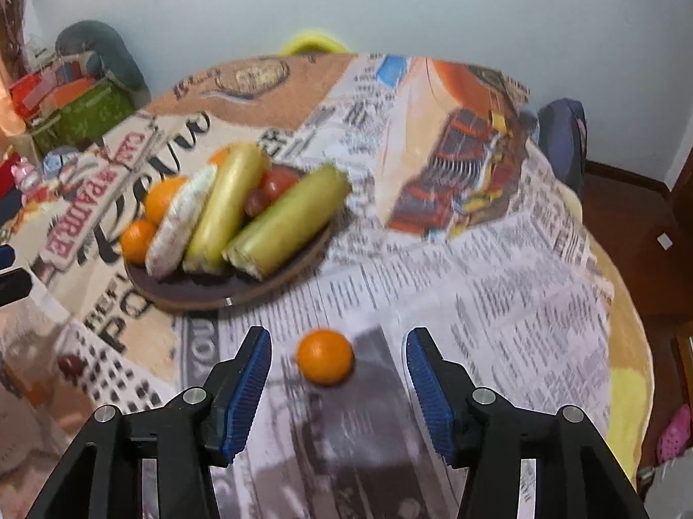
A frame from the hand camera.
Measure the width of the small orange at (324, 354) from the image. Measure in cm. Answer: The small orange at (324, 354): about 3.4 centimetres.
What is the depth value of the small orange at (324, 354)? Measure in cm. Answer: Estimated at 17.7 centimetres.
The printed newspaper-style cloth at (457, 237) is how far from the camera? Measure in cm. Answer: Close to 24.8 centimetres.
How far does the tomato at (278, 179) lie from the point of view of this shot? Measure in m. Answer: Looks like 0.253 metres.
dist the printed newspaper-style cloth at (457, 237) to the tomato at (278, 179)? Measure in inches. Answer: roughly 6.1 inches
